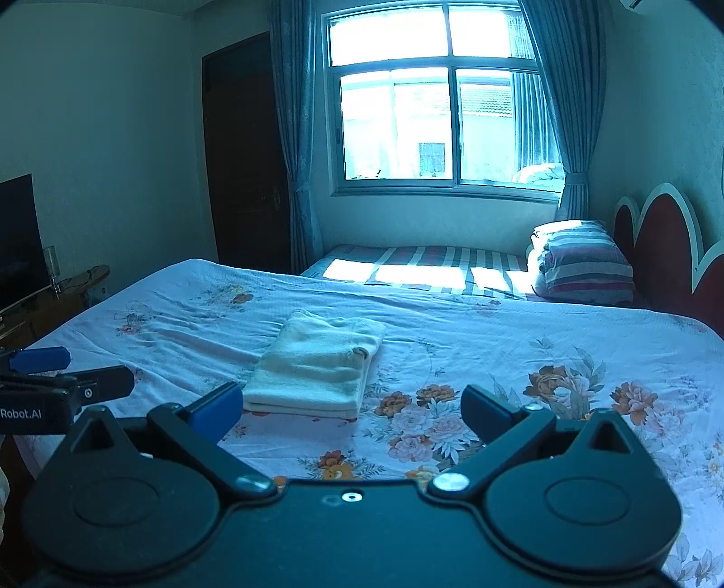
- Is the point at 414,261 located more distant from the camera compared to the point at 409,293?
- yes
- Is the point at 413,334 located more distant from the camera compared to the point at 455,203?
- no
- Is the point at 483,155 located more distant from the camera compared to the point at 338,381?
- yes
